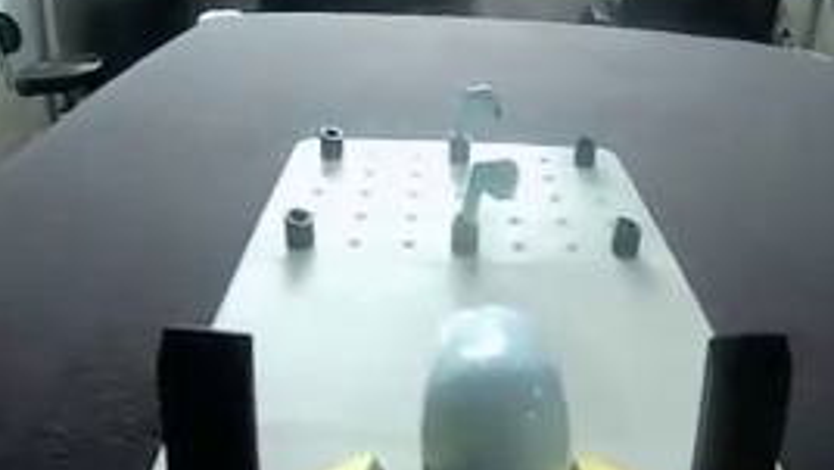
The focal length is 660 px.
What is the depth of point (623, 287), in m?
0.221
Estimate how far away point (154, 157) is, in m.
0.314
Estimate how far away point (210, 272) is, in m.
0.227
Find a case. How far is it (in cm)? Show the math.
Position in the image: (490, 393)
Edges: (421, 462), (571, 462)
Apparent span = 571 - 421 = 150 px
Actual span ≈ 2.3 cm
Depth = focal length × actual span / apparent span = 660 × 2.3 / 150 = 10.1 cm
